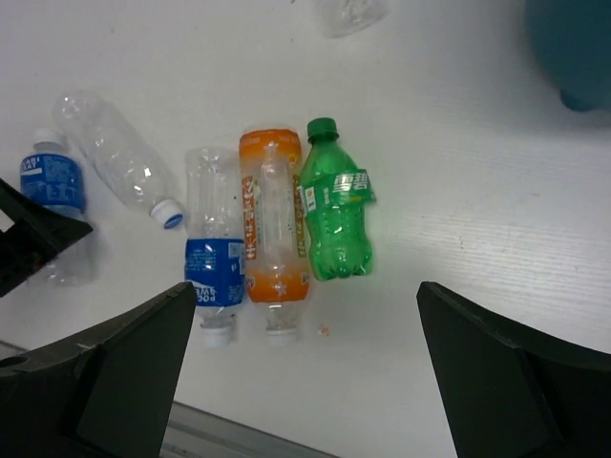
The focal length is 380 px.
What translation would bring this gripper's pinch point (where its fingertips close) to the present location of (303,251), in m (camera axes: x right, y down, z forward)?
(-0.005, -0.004, 0.217)

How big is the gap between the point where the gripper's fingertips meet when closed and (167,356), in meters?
0.06

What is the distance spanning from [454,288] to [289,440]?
0.779 ft

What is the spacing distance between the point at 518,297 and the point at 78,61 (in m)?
0.62

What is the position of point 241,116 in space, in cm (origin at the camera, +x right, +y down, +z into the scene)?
(-8.1, -13.5, 44.2)

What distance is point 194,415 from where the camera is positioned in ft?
1.43

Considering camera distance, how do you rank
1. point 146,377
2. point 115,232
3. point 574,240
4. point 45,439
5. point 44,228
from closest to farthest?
point 45,439 → point 146,377 → point 574,240 → point 44,228 → point 115,232

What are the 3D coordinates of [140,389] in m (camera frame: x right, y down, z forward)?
(-0.046, 0.043, 0.102)

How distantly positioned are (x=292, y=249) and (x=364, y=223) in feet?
0.24

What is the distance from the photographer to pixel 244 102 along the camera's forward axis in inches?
17.41

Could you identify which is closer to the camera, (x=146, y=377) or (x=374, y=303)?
(x=146, y=377)

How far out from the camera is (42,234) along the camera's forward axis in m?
0.38

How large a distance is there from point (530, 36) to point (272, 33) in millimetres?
273

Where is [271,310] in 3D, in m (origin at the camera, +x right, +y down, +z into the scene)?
(-0.041, 0.084, 0.399)

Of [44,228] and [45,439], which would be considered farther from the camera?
[44,228]

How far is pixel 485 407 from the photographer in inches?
3.66

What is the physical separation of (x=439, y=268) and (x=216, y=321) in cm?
24.4

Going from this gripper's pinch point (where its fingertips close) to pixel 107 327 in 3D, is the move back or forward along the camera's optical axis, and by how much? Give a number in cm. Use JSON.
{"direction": "back", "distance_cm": 5.1}

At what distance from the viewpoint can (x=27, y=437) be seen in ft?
0.20

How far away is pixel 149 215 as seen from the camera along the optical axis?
469mm

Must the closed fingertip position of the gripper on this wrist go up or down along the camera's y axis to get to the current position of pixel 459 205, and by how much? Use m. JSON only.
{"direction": "up", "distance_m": 0.049}

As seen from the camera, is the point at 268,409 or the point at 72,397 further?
the point at 268,409

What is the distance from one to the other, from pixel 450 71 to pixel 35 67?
1.873 ft

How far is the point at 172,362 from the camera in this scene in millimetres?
125

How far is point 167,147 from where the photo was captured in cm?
46.8

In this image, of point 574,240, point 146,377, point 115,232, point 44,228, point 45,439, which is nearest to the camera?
point 45,439

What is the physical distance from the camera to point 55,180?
0.44 meters
